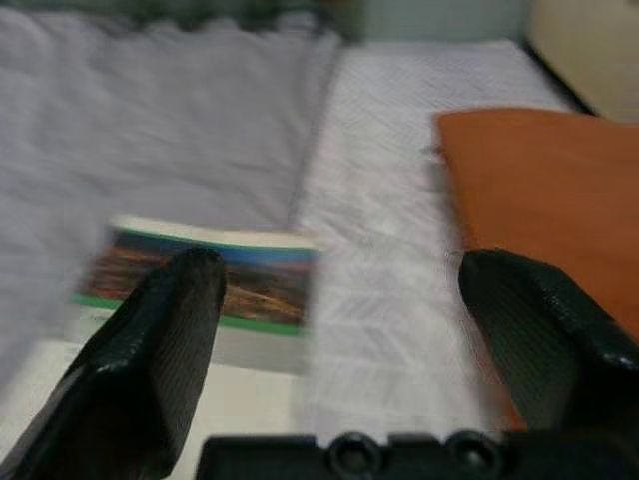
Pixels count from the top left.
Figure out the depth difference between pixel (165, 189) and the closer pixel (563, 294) 393 millimetres.
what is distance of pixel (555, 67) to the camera 692 millimetres.
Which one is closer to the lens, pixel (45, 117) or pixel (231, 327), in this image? Pixel (231, 327).
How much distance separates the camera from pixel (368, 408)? 294 millimetres.
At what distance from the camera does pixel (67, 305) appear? 330 millimetres.
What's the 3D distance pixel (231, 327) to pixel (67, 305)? 138 millimetres.
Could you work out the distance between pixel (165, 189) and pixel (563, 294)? 456 millimetres.
